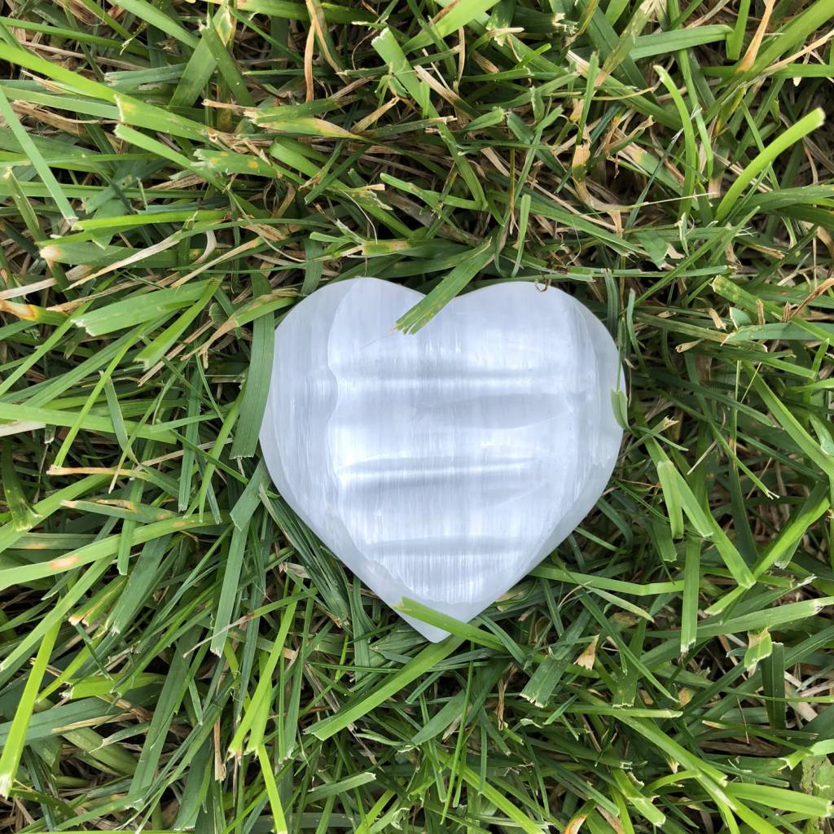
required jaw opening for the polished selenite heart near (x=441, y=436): 0.068 m
